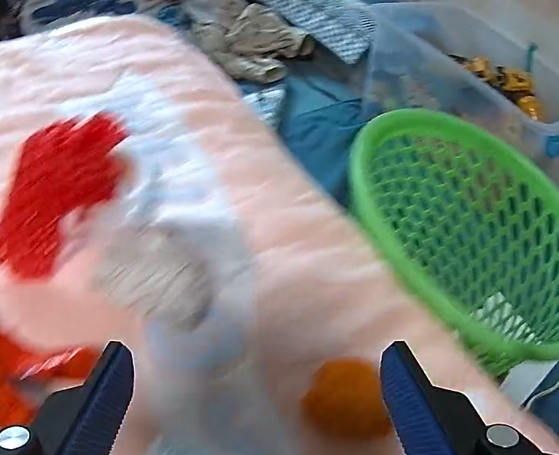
How far is it from the spot at 82,66 over to the spot at 363,52?
A: 69.9 cm B: 43.0 cm
Answer: A
Compute the depth of the spot at 82,66 in camera coordinates.
A: 28.5 cm B: 40.6 cm C: 20.0 cm
Answer: B
which is nearer, the spot at 387,92 or the spot at 70,281
A: the spot at 70,281 B: the spot at 387,92
Answer: A
How far away from the viewer does the spot at 108,366 sit?
A: 3.0 cm B: 9.8 cm C: 1.6 cm D: 5.4 cm
Answer: B
What distance is the spot at 289,389 from the camera at?
A: 23.2 cm B: 12.8 cm
Answer: A
Give me the range from the camera to the spot at 363,52.
A: 94.2 cm B: 143.9 cm C: 219.7 cm
Answer: A
